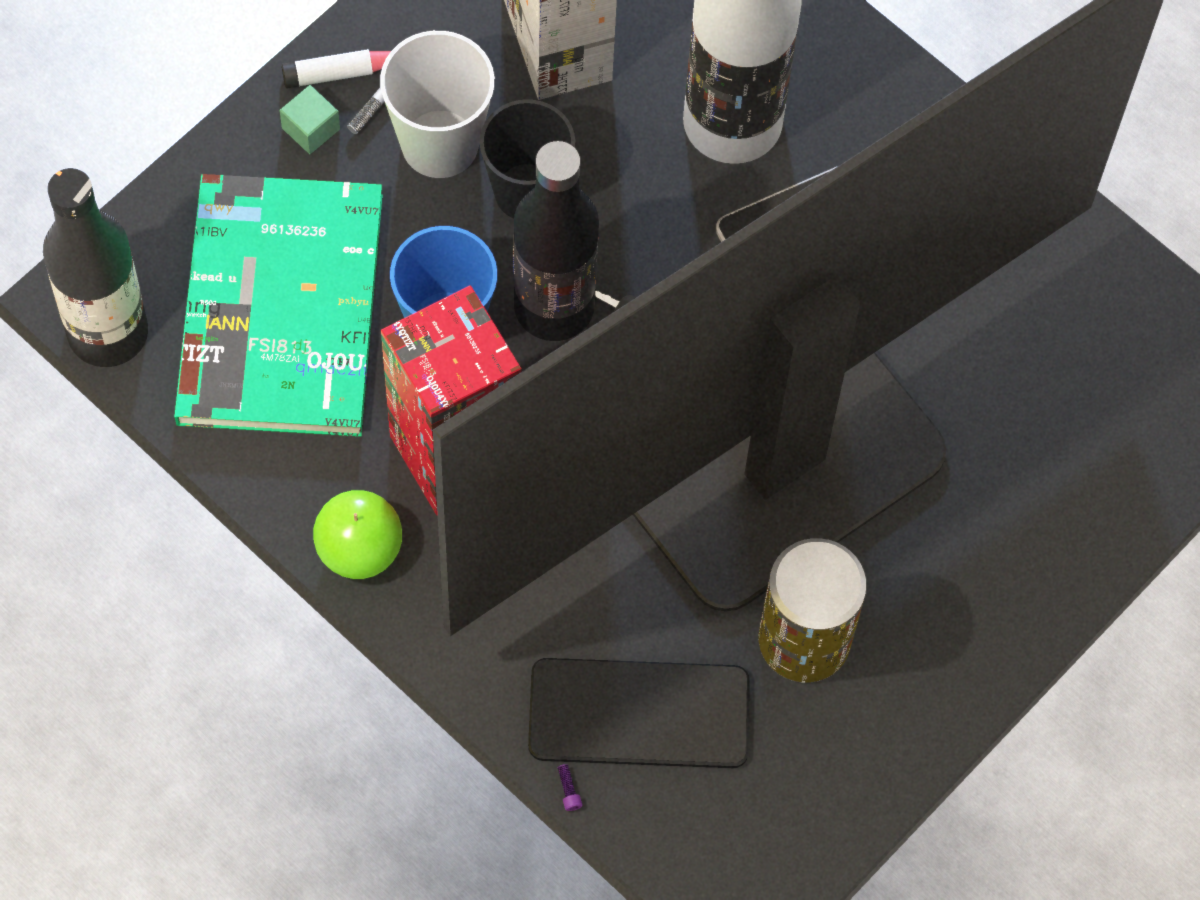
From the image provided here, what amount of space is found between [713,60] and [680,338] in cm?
36.7

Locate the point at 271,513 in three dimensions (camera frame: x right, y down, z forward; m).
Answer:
(-0.237, 0.046, 2.454)

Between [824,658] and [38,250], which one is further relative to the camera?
[38,250]

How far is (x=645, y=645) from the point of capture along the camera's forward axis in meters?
2.422

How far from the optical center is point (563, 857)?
327.5 centimetres

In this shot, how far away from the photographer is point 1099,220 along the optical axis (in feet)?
8.399

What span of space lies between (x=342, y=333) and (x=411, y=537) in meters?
0.163

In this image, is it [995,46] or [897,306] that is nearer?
[897,306]

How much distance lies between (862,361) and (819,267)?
310mm

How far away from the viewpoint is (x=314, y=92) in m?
2.551

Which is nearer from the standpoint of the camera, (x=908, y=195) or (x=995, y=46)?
(x=908, y=195)

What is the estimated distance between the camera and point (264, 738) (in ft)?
10.872

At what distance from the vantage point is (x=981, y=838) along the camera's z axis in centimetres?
329.2

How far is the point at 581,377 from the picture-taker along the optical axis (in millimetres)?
2082

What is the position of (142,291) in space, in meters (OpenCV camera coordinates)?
(-0.339, -0.117, 2.519)

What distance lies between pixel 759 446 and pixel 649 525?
10.9 centimetres

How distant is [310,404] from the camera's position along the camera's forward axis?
2.468m

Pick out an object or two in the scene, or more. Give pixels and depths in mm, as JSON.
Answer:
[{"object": "box", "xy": [439, 374], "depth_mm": 2294}, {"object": "marker", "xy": [332, 67], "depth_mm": 2574}]
